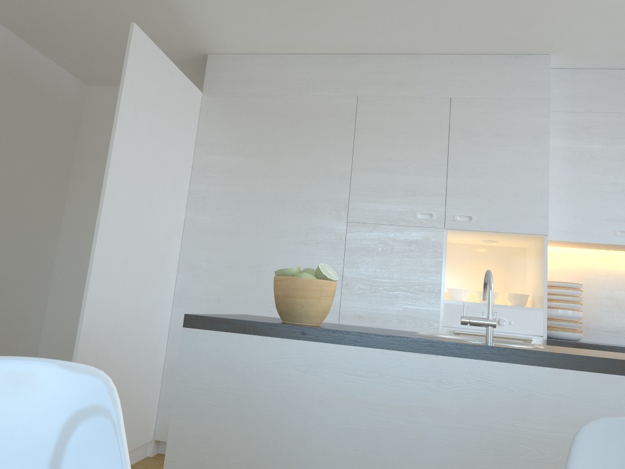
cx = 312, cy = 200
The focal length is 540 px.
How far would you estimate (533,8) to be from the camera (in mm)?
2936

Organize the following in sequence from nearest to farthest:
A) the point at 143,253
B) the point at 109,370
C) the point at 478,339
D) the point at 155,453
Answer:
the point at 478,339
the point at 109,370
the point at 143,253
the point at 155,453

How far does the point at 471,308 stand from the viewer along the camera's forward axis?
3205mm

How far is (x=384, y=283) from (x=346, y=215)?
48 centimetres

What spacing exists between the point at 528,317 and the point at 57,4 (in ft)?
11.3

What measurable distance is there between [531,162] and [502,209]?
0.34m

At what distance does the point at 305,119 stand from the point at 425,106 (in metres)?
0.79

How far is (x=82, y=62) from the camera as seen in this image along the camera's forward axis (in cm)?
424

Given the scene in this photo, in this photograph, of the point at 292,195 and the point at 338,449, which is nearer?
the point at 338,449

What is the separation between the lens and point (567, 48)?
3321mm

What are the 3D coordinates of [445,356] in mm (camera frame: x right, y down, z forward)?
(363, 424, 1469)

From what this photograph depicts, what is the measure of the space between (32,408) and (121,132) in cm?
226

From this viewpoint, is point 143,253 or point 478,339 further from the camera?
point 143,253

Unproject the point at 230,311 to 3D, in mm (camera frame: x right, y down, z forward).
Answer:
(-524, 707, 3450)

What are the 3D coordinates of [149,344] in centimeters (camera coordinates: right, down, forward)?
(-98, 87, 325)

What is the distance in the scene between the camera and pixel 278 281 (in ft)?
5.55

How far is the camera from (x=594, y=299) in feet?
11.9

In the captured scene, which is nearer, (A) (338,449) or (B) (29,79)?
(A) (338,449)

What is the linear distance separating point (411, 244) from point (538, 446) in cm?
198

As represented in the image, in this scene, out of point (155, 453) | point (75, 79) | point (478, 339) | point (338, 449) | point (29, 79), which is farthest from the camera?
point (75, 79)

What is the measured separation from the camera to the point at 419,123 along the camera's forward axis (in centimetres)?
347

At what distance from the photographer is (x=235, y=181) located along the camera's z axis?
11.9 ft

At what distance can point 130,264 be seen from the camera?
2.99m
